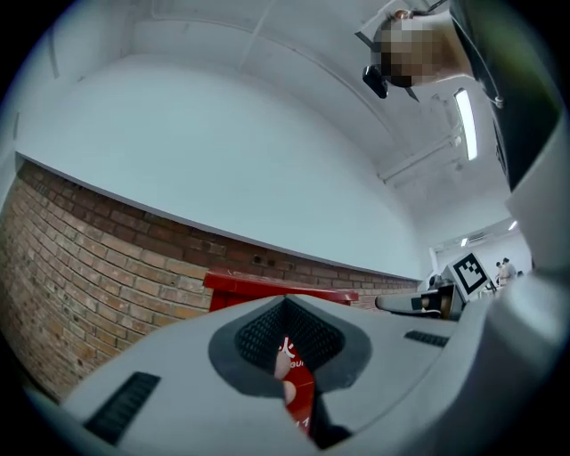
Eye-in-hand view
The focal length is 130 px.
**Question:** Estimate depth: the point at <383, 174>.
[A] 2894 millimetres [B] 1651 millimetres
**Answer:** B

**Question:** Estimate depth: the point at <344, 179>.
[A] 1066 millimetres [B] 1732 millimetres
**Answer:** A

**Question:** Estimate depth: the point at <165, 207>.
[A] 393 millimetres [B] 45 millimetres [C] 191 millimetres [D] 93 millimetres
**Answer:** A

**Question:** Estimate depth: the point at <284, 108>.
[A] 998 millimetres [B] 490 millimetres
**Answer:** A

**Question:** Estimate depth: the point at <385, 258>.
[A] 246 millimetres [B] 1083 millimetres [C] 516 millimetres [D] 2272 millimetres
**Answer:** B

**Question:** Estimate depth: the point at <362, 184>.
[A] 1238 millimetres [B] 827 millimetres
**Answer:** A

